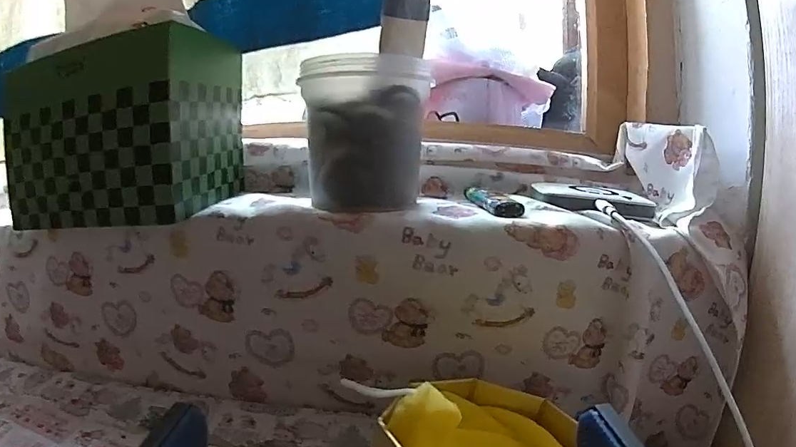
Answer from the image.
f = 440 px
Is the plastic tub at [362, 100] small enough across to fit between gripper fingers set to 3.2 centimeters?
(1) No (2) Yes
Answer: 1
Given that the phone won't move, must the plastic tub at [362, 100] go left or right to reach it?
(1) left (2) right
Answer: 2
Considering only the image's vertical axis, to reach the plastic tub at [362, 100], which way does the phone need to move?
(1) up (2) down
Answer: 1
